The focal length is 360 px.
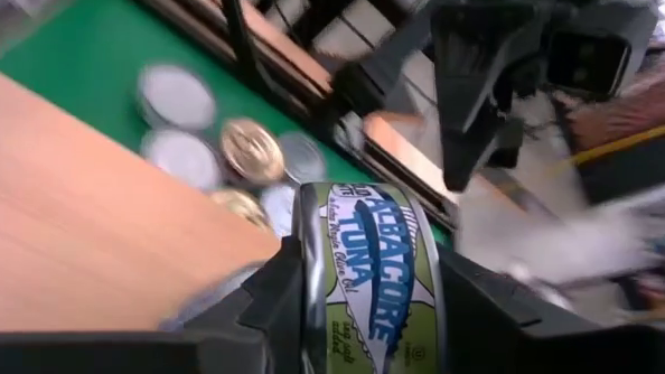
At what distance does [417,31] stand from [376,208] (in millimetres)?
496

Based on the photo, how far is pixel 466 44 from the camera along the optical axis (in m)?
0.215

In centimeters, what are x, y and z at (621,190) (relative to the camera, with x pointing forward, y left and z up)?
(440.9, -354.4, -4.9)

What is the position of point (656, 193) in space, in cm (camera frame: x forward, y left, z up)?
(416.8, -375.5, -7.2)

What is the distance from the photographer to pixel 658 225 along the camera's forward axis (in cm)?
418.6

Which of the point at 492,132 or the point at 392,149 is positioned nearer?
the point at 492,132

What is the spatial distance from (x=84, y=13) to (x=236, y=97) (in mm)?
195

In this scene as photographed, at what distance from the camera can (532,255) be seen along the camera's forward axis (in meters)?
3.494

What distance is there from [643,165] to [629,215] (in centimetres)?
61.9

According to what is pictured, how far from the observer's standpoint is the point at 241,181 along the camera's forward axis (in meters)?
0.422

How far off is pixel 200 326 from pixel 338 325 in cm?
3.5

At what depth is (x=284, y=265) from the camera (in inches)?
3.40

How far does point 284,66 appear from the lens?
23.66 inches

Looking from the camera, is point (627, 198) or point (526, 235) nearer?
point (526, 235)

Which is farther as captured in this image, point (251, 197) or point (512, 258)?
point (512, 258)

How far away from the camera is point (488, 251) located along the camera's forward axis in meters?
2.948

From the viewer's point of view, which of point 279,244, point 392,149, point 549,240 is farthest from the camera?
point 549,240

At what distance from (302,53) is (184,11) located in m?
0.218

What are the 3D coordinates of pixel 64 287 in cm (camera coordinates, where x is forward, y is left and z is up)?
(18.3, 13.7, -5.1)

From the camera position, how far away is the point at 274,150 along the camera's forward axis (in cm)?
47.3

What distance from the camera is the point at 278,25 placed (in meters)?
0.661

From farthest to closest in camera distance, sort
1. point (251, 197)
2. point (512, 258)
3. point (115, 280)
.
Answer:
point (512, 258) > point (251, 197) > point (115, 280)

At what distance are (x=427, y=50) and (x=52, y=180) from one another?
49.4 centimetres
